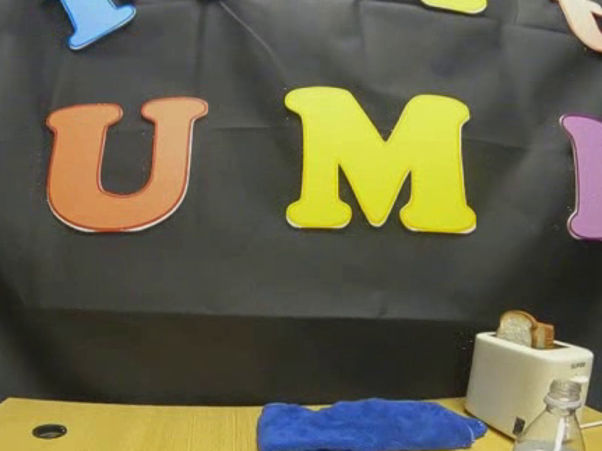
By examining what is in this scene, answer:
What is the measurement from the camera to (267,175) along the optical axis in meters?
0.780

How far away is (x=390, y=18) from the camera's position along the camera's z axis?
0.870m

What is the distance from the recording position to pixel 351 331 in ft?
2.370

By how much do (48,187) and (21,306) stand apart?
0.834ft

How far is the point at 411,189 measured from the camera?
785 millimetres

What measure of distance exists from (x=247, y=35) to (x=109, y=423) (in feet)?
2.820

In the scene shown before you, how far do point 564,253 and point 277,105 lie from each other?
626 mm

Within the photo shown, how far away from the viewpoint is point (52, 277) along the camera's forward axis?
68.9 centimetres

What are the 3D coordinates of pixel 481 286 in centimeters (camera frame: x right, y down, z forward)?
(32.6, 10.8, 75.2)

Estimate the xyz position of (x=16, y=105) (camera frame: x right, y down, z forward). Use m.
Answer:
(-0.551, -0.318, 0.754)

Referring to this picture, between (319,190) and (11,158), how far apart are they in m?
0.581

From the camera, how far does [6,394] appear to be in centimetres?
64.3

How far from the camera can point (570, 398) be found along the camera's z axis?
251 mm

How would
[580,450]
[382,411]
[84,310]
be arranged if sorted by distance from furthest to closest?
[84,310] > [382,411] > [580,450]

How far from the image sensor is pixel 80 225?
2.371 ft

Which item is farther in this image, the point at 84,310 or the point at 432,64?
the point at 432,64

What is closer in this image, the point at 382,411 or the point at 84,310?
the point at 382,411

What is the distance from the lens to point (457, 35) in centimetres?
86.9

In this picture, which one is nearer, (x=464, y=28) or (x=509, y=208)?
(x=509, y=208)

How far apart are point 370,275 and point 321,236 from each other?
0.111 meters

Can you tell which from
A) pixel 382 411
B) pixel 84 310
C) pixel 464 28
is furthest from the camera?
pixel 464 28

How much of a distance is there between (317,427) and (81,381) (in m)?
0.432

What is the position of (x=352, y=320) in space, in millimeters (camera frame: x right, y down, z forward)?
(88, 175, 724)
